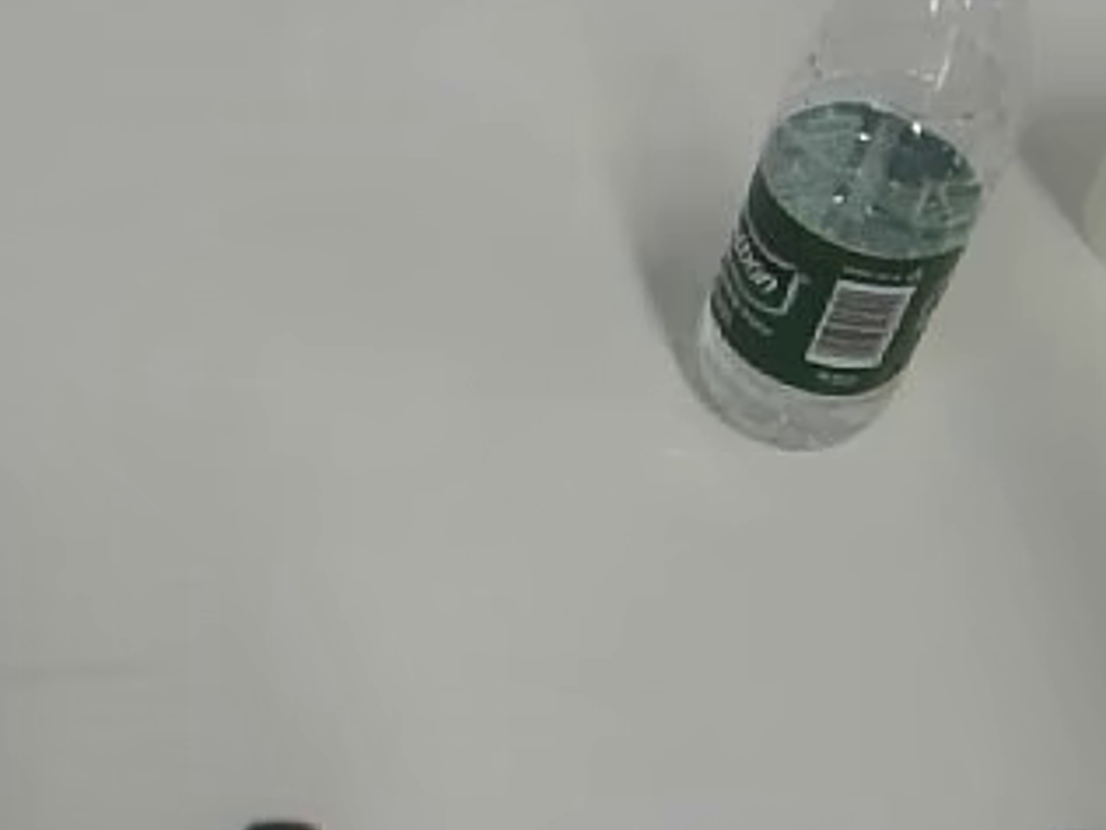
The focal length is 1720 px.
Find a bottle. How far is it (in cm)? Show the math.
Pixel: (887, 148)
Opposite edges: (792, 90), (984, 184)
Span in the image = sqrt((984 - 792)**2 + (184 - 90)**2) = 214 px
Actual span ~ 5.3 cm
Distance = focal length * actual span / span in the image = 1720 * 5.3 / 214 = 42.6 cm
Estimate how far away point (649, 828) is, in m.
0.40
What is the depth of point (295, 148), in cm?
52.8
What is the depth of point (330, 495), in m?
0.44
